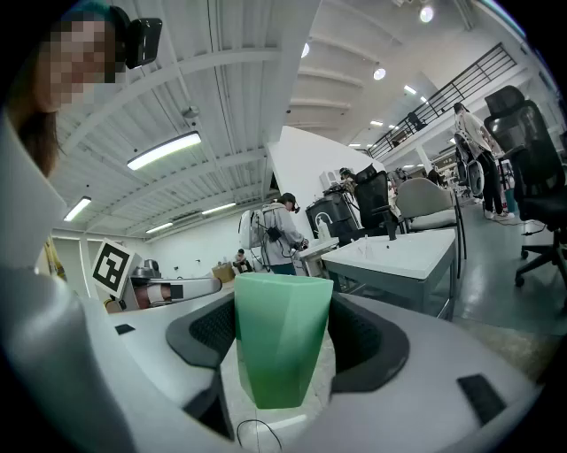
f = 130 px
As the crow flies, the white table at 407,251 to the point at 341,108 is 7.3 m.
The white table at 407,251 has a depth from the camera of 0.4 m.
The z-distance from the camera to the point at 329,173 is 3.0 m.
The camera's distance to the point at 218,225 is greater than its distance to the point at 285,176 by 2.5 m.
